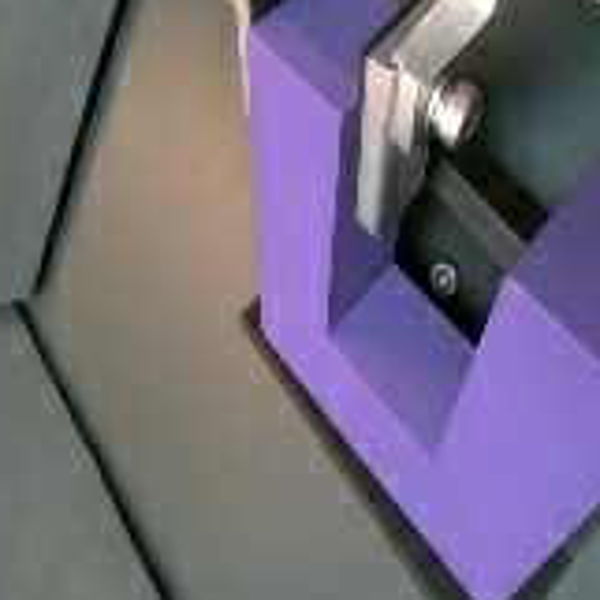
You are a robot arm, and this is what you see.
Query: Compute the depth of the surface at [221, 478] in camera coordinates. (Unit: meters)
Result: Roughly 0.284 m.
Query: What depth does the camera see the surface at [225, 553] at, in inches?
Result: Approximately 11.3 in.
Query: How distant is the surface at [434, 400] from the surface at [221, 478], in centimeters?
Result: That's roughly 14.7 cm.
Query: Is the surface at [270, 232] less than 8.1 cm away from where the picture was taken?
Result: No
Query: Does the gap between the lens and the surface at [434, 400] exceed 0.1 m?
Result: Yes
